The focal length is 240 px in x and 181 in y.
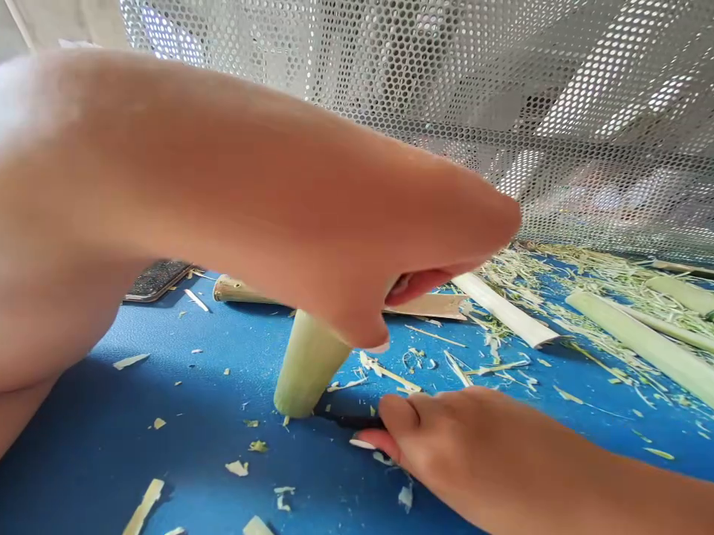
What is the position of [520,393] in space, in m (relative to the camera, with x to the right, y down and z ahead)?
(0.139, 0.144, 0.224)

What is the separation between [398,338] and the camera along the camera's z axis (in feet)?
0.821

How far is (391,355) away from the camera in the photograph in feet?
0.748

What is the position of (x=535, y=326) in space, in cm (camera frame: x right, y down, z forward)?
(18.7, 8.3, 27.8)

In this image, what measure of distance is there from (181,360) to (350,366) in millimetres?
141

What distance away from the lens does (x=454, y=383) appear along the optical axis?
0.707 feet

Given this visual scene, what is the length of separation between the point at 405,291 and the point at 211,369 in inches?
7.07

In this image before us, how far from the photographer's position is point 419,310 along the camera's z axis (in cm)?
29.5

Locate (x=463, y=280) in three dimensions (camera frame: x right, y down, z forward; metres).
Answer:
(0.150, 0.024, 0.362)

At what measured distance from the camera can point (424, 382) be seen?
0.686ft

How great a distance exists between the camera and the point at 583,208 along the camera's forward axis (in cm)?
62.1

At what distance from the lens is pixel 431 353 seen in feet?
0.789

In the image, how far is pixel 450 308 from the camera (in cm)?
30.5

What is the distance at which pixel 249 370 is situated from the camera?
0.182 m

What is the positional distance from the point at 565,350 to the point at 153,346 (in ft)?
1.365
